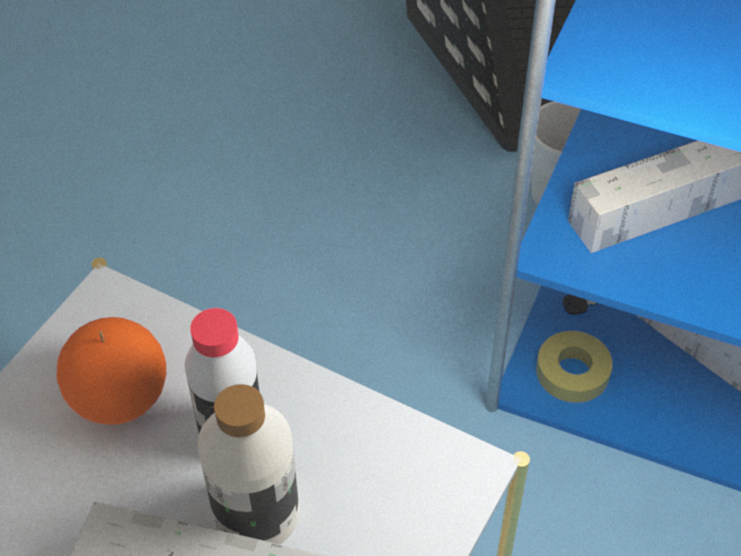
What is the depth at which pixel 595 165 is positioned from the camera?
1.047 m

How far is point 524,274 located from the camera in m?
0.974

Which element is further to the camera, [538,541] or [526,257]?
[538,541]

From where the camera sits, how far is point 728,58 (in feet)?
2.757

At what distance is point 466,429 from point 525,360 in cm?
9.3

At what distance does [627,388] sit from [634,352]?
0.139 ft

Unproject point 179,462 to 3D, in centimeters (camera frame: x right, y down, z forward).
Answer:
(-13.6, 13.1, 86.3)

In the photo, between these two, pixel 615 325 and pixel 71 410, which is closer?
pixel 71 410

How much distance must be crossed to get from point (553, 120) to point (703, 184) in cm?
30.8

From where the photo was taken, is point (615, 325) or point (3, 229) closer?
point (615, 325)

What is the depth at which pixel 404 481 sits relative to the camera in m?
0.853

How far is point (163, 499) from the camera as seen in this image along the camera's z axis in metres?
0.845

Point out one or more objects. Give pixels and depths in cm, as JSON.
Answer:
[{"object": "bottle", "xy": [250, 467], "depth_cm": 74.3}]

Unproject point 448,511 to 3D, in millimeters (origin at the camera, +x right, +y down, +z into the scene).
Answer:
(54, 161, 838)

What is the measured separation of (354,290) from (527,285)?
0.174 metres

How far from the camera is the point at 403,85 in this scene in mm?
1413

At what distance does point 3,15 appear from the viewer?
1496 mm

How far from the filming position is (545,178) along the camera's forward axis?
1.247 metres
